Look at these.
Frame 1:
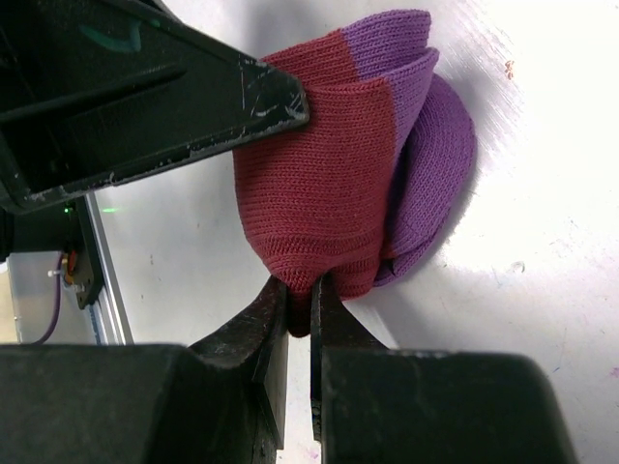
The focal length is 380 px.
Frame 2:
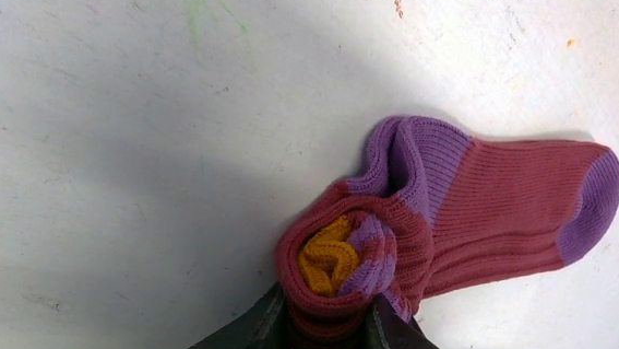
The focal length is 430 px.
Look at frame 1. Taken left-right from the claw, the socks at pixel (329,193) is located 1 centimeter to the right.
